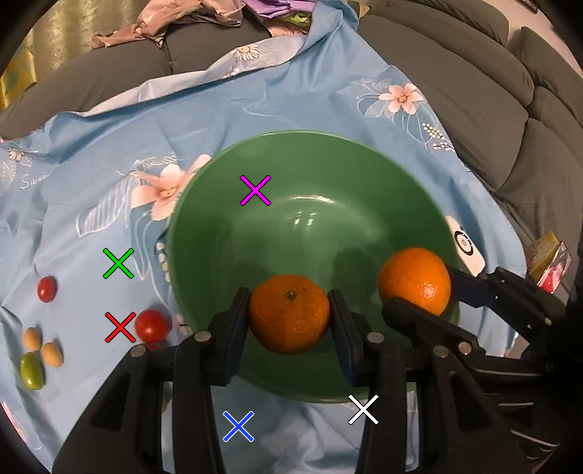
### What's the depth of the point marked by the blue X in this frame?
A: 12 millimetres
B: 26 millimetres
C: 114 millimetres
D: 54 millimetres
C

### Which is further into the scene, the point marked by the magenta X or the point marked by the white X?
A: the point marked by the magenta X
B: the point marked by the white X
A

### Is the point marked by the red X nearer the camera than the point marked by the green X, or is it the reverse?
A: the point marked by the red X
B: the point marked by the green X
A

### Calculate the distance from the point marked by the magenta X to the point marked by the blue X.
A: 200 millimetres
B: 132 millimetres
A

